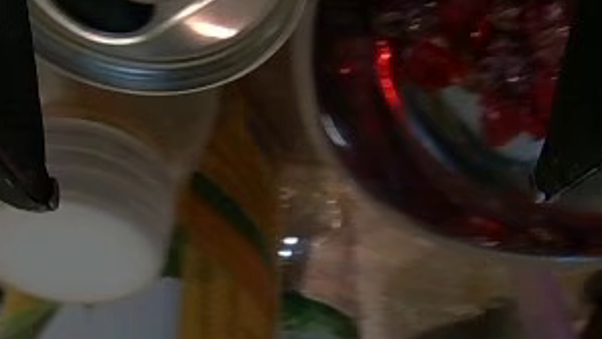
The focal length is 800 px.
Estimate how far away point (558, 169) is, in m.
0.10
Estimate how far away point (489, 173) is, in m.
0.25
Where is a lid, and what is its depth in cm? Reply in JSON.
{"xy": [94, 250], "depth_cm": 17.2}
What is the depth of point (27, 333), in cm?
25.0
